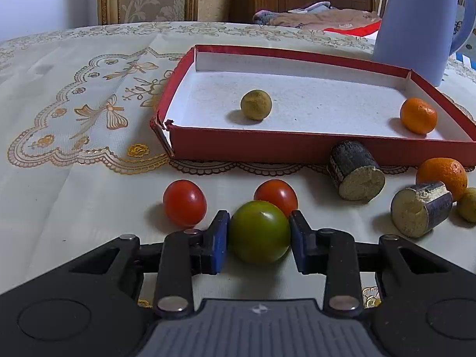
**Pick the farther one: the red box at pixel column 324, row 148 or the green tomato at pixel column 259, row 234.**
the red box

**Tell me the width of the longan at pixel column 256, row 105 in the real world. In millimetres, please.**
29 millimetres

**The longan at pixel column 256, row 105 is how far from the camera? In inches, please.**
10.2 inches

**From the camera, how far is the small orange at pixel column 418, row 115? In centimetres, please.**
27.5 centimetres

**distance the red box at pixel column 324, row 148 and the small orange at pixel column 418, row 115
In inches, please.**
5.6 inches

